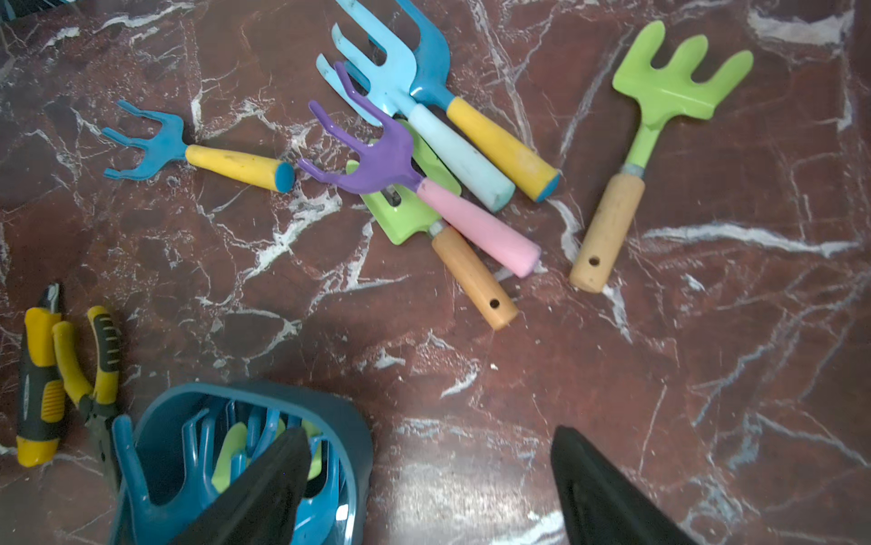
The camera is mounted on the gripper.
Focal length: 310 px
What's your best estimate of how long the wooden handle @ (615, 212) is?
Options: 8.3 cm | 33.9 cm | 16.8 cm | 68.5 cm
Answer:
8.3 cm
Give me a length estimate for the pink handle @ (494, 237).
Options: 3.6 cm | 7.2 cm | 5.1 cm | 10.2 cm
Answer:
10.2 cm
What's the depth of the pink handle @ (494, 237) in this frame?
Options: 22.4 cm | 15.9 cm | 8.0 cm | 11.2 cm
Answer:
22.4 cm
